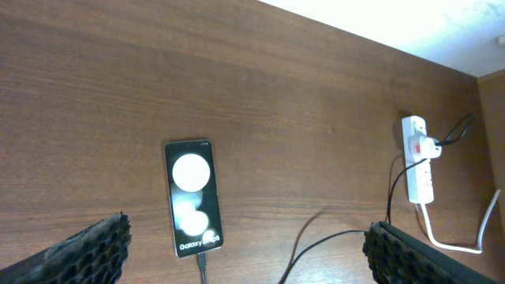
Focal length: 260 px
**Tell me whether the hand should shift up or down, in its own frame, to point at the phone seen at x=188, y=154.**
It's down.

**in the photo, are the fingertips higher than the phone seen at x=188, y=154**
No.

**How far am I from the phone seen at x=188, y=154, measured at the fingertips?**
I estimate 311 mm.

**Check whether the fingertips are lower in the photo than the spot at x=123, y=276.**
No.

